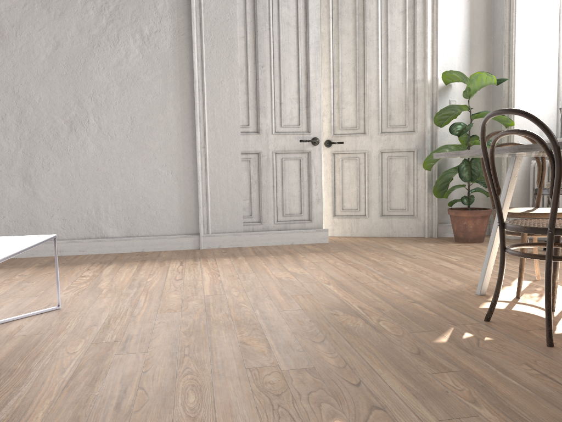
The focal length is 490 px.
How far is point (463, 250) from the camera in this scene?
163 inches

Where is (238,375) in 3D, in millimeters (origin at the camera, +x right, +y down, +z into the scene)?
(-145, 547, 1663)

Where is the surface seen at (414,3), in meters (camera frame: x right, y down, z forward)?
(1.32, -2.09, 4.82)

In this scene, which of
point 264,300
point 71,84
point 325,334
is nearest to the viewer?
point 325,334

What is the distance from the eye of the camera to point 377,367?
1702 mm

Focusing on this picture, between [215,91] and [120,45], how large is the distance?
908mm

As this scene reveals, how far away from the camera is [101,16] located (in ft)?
14.0

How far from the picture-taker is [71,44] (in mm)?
4231

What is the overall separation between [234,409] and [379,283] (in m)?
1.74

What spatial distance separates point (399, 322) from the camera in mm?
2202

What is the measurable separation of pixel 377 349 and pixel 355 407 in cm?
49

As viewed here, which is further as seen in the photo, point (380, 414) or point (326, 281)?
point (326, 281)

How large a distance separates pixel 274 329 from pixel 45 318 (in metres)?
1.15

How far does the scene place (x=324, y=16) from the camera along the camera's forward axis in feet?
16.4

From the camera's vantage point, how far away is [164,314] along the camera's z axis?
2.43 meters

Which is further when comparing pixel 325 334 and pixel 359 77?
pixel 359 77

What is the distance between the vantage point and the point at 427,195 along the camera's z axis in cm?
492

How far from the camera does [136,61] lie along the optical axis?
4.34 meters

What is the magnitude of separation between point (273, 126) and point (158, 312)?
2.60 meters

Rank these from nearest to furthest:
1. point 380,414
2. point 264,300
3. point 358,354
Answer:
1. point 380,414
2. point 358,354
3. point 264,300

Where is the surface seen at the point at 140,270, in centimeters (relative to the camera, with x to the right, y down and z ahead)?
(-103, 40, 359)

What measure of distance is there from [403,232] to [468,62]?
6.00ft

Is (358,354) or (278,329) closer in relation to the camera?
(358,354)
